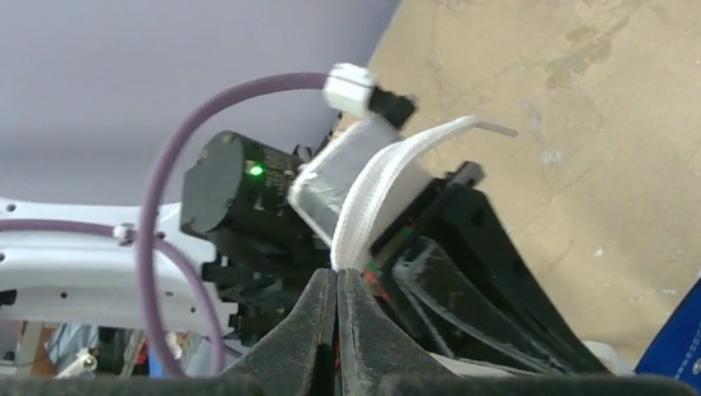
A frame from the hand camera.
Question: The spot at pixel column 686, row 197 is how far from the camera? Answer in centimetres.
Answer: 33.5 centimetres

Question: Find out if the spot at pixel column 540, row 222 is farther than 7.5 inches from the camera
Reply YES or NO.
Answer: YES

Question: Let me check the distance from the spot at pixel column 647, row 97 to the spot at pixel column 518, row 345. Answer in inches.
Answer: 8.9 inches

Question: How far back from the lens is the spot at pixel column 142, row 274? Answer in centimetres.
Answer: 33.6 centimetres

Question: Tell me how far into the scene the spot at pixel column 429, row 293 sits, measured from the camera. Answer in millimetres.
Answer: 233 millimetres

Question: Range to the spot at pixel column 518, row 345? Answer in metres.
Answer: 0.237 metres

